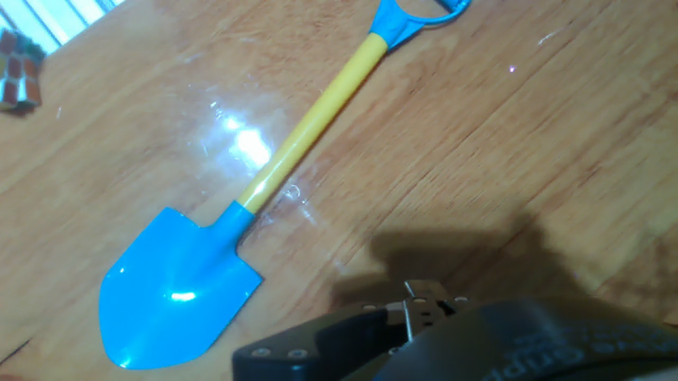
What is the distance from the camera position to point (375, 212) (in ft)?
1.338

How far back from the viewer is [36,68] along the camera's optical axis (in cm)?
37.9

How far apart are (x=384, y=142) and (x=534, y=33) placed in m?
0.165

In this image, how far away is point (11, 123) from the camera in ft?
1.240

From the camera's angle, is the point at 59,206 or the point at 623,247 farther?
the point at 623,247

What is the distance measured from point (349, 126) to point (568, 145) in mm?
195

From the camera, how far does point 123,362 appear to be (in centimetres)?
36.6

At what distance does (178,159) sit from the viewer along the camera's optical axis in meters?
0.391

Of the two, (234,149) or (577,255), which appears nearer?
(234,149)

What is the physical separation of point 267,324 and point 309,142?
155 mm

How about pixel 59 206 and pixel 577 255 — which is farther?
pixel 577 255

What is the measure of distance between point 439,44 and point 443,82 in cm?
3.2

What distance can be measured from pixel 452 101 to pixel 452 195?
8.1cm

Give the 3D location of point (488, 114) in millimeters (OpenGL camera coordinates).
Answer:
(125, 68, -418)

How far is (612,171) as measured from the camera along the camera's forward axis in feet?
1.409

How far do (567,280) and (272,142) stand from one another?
285 millimetres

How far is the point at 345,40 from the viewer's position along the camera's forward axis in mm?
405

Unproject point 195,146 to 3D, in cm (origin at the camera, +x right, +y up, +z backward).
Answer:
(-12.3, 3.8, -39.3)

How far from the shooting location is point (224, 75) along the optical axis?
1.294 ft

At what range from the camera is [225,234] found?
1.225 feet

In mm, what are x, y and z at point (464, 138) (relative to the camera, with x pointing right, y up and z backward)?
(103, 47, -416)
